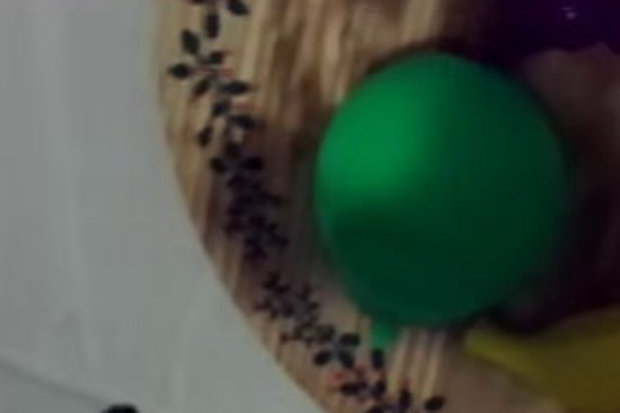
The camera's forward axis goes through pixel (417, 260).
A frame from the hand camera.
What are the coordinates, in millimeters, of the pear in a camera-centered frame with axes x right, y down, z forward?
(6, -17, 180)
